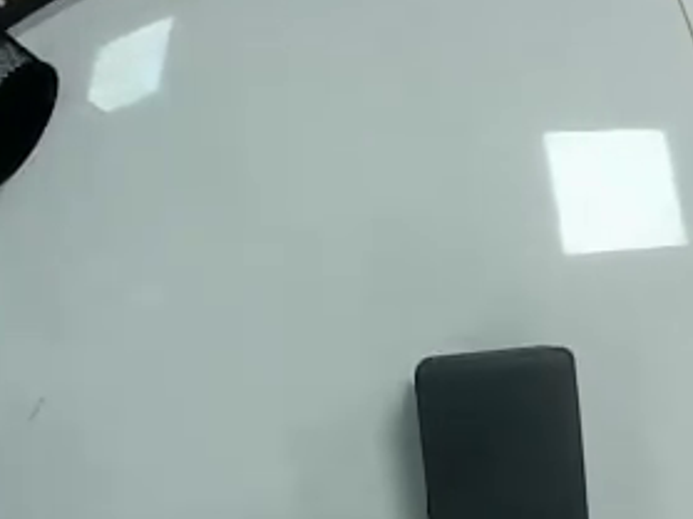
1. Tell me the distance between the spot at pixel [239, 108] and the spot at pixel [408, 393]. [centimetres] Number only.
14.8
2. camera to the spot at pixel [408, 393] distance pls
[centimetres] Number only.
18.3
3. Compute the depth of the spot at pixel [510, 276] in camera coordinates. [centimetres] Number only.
18.6
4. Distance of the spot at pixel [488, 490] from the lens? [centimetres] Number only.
13.2
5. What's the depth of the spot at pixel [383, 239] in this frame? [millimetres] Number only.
200
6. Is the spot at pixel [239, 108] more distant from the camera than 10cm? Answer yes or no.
yes
